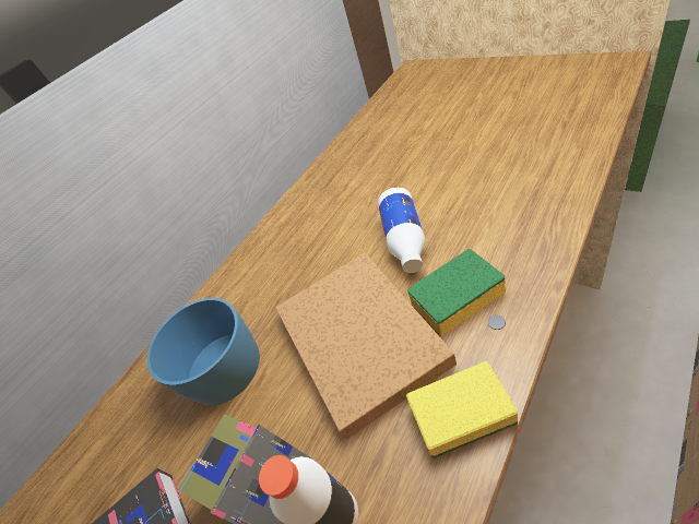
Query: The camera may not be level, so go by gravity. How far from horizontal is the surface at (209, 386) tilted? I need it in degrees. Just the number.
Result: 86
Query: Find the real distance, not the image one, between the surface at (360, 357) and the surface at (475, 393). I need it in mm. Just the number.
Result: 147
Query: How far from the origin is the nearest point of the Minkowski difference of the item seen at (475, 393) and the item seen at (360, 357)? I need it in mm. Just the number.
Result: 9
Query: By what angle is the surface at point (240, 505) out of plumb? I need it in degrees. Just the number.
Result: 27
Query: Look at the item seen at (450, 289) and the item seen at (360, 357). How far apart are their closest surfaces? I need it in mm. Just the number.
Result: 7
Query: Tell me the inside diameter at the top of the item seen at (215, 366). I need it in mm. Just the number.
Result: 126
